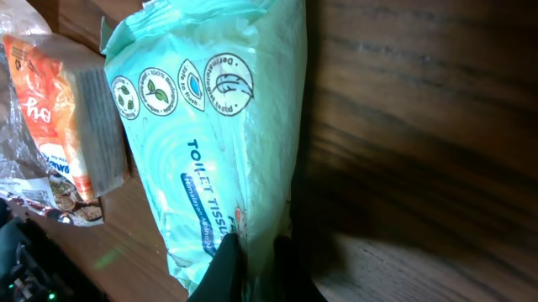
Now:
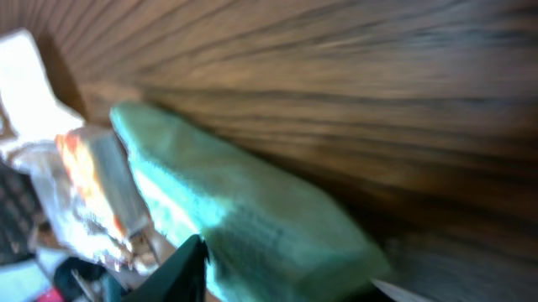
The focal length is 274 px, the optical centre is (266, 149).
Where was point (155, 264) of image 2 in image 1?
[100, 218]
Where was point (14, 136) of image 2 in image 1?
out of view
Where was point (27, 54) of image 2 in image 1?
out of view
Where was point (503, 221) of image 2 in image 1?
on the gripper
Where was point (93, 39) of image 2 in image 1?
out of view
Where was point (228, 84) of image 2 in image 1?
[389, 107]
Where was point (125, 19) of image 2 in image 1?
out of view
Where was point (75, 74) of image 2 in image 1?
out of view
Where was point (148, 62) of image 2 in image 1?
hidden
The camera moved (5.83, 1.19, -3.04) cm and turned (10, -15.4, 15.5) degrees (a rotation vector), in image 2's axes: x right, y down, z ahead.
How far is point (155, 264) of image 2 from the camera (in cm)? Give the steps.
Same point in image 1: (100, 218)
Lens distortion: small
Corrected for the turn = (100, 218) rotated by (-10, 15.4, -15.5) degrees = (209, 293)
Disparity in x = 209 − 155 = 54 px
Pixels from centre = 209 − 266 = -57 px
Depth = (focal length × move right − pixels from centre × move ahead) ÷ disparity = (274 × 5.83 − (-57) × (-3.04)) ÷ 54 = (1597.42 − 173.28) ÷ 54 = 1424.14 ÷ 54 = 26.4 cm
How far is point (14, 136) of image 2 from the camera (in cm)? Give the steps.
Same point in image 1: out of view, so can't triangulate
Depth ≈ 19.6 cm
